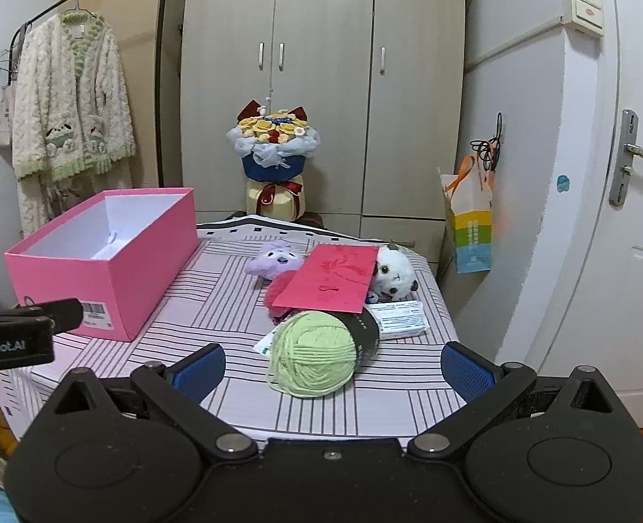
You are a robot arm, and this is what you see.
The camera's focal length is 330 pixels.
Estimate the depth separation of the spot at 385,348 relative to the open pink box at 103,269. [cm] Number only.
7.4

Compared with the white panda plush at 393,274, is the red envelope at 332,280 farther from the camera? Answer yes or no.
No

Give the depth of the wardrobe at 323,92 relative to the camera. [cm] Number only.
109.0

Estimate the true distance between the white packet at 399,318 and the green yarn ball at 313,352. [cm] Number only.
14.9

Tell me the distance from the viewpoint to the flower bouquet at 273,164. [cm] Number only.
94.3

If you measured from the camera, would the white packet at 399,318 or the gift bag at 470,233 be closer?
white packet

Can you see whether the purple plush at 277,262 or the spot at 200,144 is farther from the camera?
spot at 200,144

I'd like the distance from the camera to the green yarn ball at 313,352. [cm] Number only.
28.2

